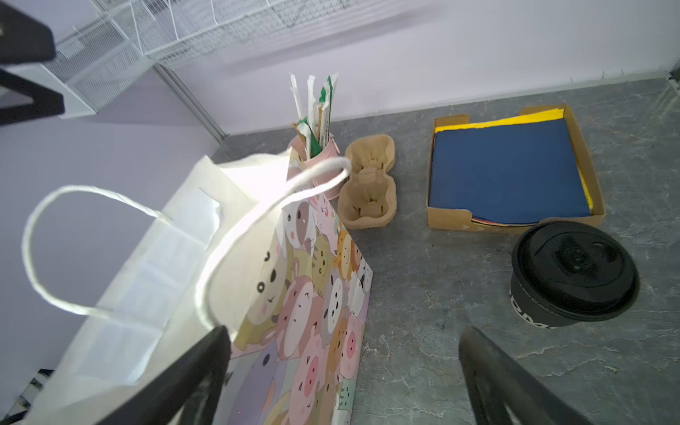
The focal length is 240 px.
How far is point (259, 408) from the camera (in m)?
0.138
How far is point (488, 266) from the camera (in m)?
0.348
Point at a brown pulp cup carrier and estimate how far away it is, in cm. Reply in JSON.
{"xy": [367, 202], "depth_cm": 46.7}
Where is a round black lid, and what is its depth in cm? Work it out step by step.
Location: (577, 266)
Edge pixels: (563, 308), (594, 228)
Size in the image = sqrt((594 - 563)**2 + (308 - 228)**2) = 86 px
True size ~ 7.9 cm
Distance from the camera = focal length * true size / size in the image = 240 * 7.9 / 86 = 22.0 cm
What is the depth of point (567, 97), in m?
0.467
